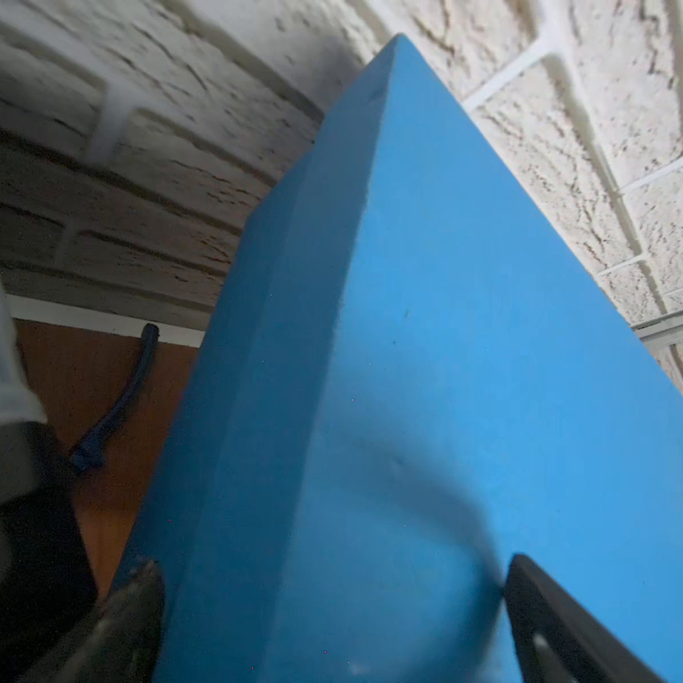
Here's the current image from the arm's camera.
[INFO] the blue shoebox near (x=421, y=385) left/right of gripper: right
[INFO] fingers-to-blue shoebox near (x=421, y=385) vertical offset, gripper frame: 3.8 cm up
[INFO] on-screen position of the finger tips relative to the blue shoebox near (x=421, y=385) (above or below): below
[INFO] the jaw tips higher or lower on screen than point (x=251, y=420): lower
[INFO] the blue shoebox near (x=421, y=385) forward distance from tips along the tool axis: 1.7 cm
